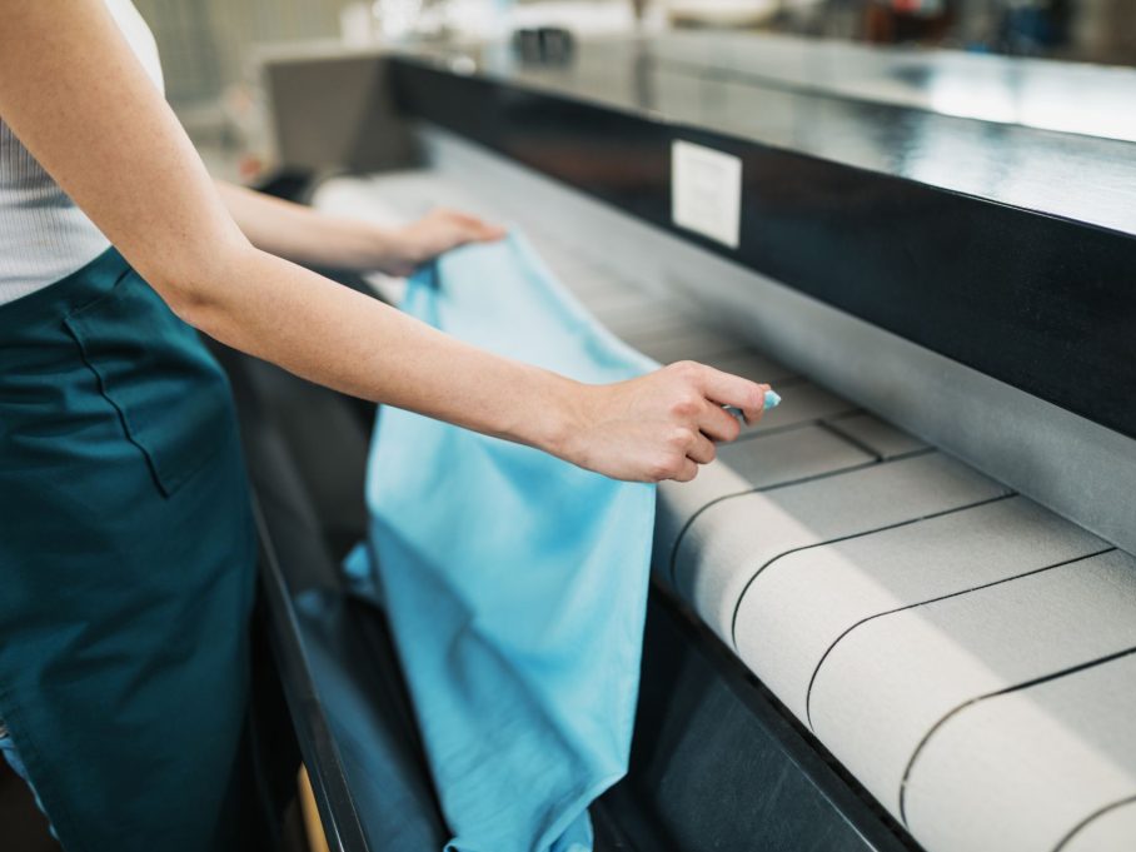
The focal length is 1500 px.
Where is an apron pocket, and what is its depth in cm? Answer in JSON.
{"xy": [154, 378], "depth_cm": 108.5}
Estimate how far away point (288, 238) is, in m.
1.277
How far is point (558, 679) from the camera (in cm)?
106.3
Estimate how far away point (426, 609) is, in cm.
122.3
